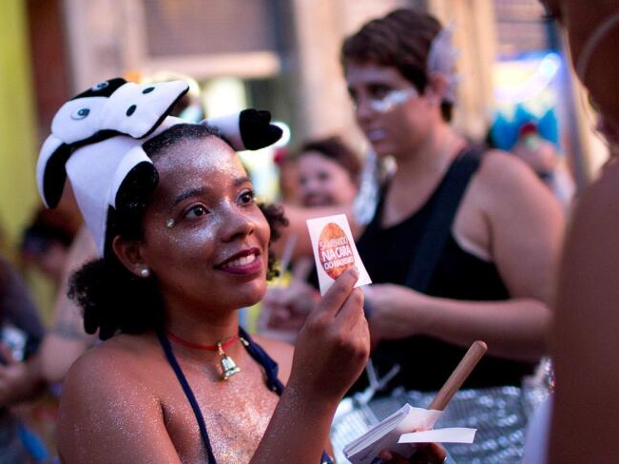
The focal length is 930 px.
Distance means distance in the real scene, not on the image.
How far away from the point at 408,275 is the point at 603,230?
6.08 feet

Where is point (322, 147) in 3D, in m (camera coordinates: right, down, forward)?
(0.07, -0.45, 4.97)

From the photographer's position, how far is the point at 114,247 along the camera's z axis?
1.88 m

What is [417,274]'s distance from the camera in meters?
2.74

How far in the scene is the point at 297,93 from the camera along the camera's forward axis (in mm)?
11172

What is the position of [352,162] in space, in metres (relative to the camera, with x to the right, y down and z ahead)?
(0.23, -0.38, 5.04)

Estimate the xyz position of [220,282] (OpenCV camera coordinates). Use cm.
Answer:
(-17, 10, 177)

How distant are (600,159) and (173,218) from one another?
9871 mm

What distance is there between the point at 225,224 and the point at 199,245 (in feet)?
0.21

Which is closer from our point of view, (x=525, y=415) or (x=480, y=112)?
(x=525, y=415)

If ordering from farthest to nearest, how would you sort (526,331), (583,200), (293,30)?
1. (293,30)
2. (526,331)
3. (583,200)

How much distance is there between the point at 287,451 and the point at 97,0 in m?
8.63

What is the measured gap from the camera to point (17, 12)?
997 centimetres

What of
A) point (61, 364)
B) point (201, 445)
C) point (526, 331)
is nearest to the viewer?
point (201, 445)

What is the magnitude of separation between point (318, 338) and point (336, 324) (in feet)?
0.12

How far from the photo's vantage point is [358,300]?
151cm

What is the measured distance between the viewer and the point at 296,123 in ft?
37.3

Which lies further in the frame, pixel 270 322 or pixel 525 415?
pixel 270 322

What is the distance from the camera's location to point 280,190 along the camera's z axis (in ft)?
24.2

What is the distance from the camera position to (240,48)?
10.9 meters

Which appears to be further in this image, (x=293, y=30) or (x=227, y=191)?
(x=293, y=30)

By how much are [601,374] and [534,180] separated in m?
1.95

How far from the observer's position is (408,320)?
99.8 inches
